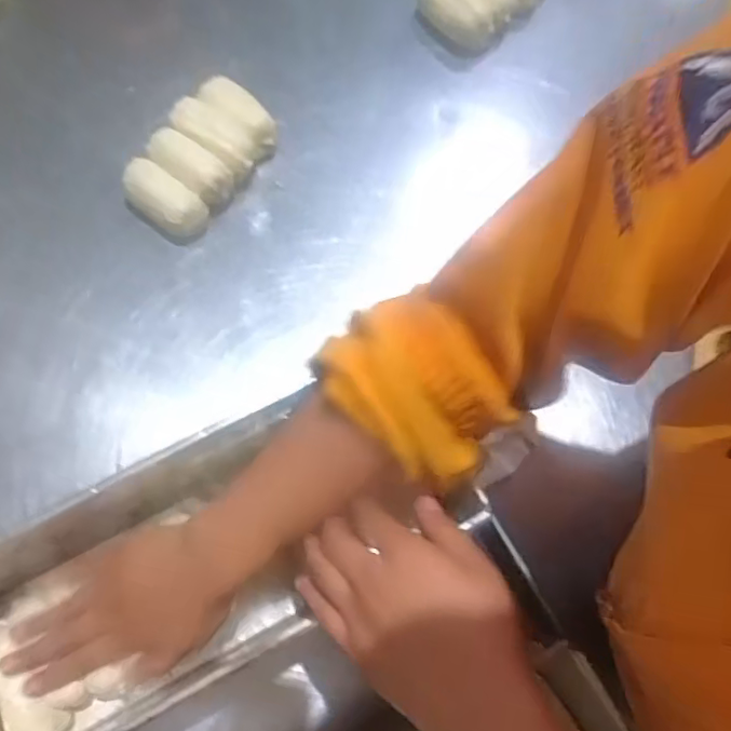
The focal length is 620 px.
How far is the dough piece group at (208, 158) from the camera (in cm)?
57.3
